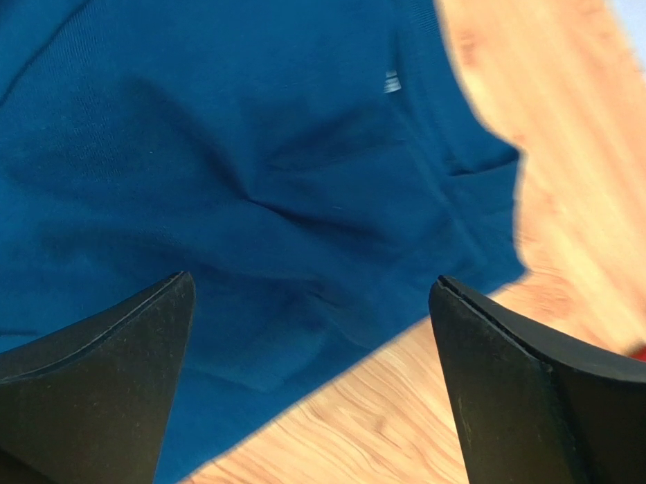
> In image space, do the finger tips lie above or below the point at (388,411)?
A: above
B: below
A
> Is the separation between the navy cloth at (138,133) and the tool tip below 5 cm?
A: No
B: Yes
A
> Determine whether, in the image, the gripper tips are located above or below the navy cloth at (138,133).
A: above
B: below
B
